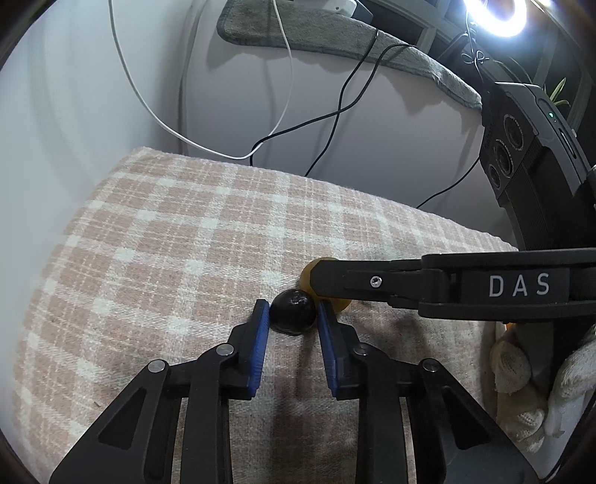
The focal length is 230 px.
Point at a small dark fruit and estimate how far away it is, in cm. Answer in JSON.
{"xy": [292, 313], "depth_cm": 11.4}
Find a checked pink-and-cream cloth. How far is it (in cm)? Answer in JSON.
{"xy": [170, 252], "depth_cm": 13.2}
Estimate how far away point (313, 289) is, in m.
0.124
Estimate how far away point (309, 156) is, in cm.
37.4
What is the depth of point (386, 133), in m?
0.332
